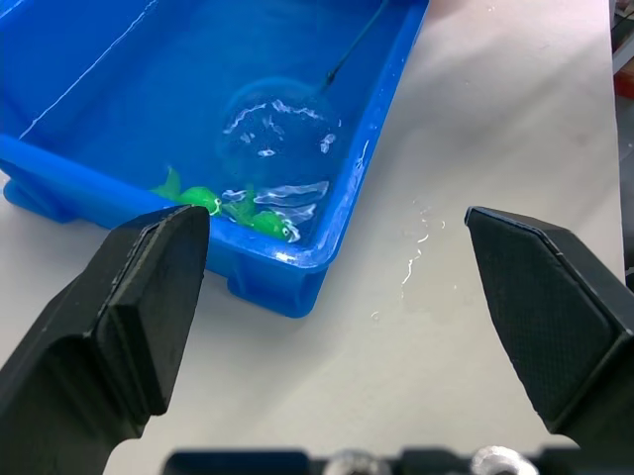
> distance camera the spot at pixel [377, 316]
Give it in cm.
21.9 centimeters
> Going by depth from the camera, is the spot at pixel [354, 366] the nearer one relative to the spot at pixel [126, 339]?
No
> How far is the spot at pixel [385, 229] from where the picture was taken in cm?
24.3 centimeters
> Say whether the spot at pixel [345, 305] is located less than 40 centimeters from the camera that shot this.
Yes
> The spot at pixel [345, 305] is how far from the spot at pixel [126, 339] in cm?
16.8 centimeters
